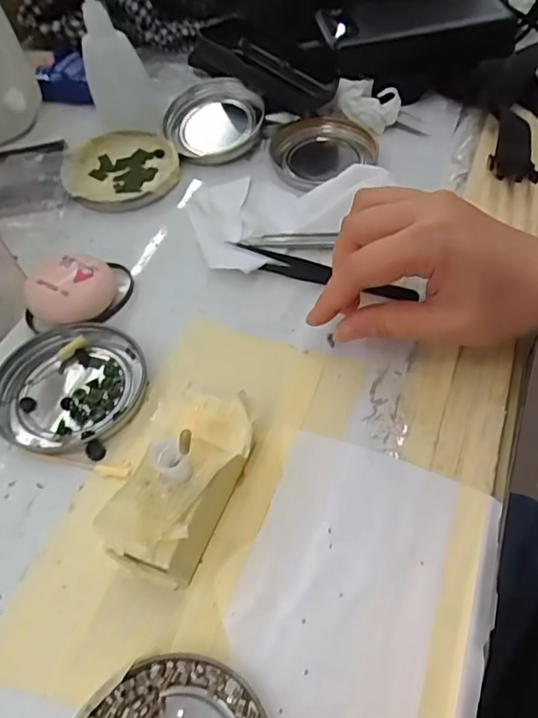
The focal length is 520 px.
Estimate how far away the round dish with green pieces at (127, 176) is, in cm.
37.4
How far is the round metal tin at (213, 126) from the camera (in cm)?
39.1
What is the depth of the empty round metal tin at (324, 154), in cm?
38.9
